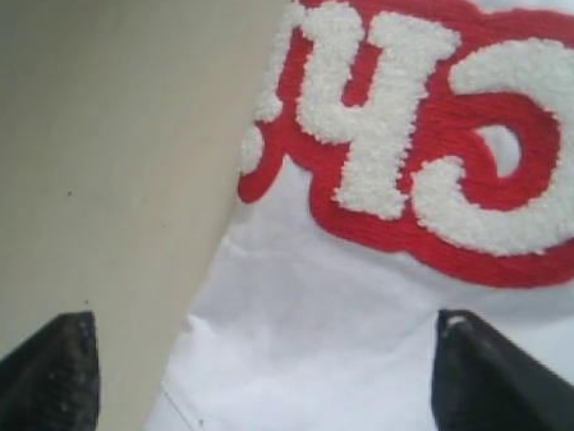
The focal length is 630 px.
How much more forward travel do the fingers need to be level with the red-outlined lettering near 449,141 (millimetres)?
113
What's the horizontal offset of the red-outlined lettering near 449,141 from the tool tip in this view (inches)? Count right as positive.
+2.6
